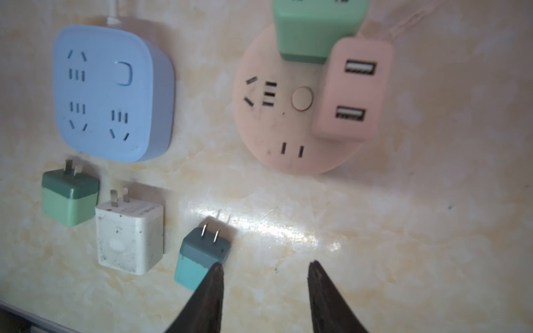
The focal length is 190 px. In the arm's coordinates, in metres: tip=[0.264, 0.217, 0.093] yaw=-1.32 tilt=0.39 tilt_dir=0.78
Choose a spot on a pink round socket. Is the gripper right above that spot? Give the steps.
Pink round socket: pixel (288, 130)
Going straight down, the gripper lands at: (281, 213)
Offset right in the picture ~ 0.008 m
Offset up in the picture ~ 0.070 m
Picture right, in the arm's axes = (cos(yaw), sin(yaw)) = (cos(-1.32), sin(-1.32)) = (0.248, -0.969)
Picture up, in the arm's axes = (-sin(yaw), cos(yaw)) = (0.969, 0.248)
Move = offset right * picture right + offset up * picture up = 0.008 * (0.248, -0.969) + 0.070 * (0.969, 0.248) = (0.070, 0.010) m
New position = tip + move = (0.264, 0.217) + (0.070, 0.010) = (0.334, 0.227) m
Distance to move = sqrt(0.070**2 + 0.010**2) = 0.071 m
Lined up (within 0.02 m)? 0.071 >= 0.02, so no
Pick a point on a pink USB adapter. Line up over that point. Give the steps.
Pink USB adapter: pixel (352, 89)
Going straight down, the gripper lands at: (281, 213)
Offset right in the picture ~ 0.039 m
Offset up in the picture ~ 0.083 m
Picture right, in the arm's axes = (cos(yaw), sin(yaw)) = (cos(-1.32), sin(-1.32)) = (0.248, -0.969)
Picture up, in the arm's axes = (-sin(yaw), cos(yaw)) = (0.969, 0.248)
Move = offset right * picture right + offset up * picture up = 0.039 * (0.248, -0.969) + 0.083 * (0.969, 0.248) = (0.090, -0.017) m
New position = tip + move = (0.264, 0.217) + (0.090, -0.017) = (0.354, 0.200) m
Distance to move = sqrt(0.090**2 + (-0.017)**2) = 0.092 m
Already lined up (within 0.02 m)? 0.092 >= 0.02, so no
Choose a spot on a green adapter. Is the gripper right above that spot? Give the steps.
Green adapter: pixel (311, 28)
Going straight down, the gripper lands at: (281, 213)
Offset right in the picture ~ 0.021 m
Offset up in the picture ~ 0.109 m
Picture right, in the arm's axes = (cos(yaw), sin(yaw)) = (cos(-1.32), sin(-1.32)) = (0.248, -0.969)
Picture up, in the arm's axes = (-sin(yaw), cos(yaw)) = (0.969, 0.248)
Move = offset right * picture right + offset up * picture up = 0.021 * (0.248, -0.969) + 0.109 * (0.969, 0.248) = (0.111, 0.007) m
New position = tip + move = (0.264, 0.217) + (0.111, 0.007) = (0.375, 0.224) m
Distance to move = sqrt(0.111**2 + 0.007**2) = 0.111 m
Lined up (within 0.02 m)? 0.111 >= 0.02, so no
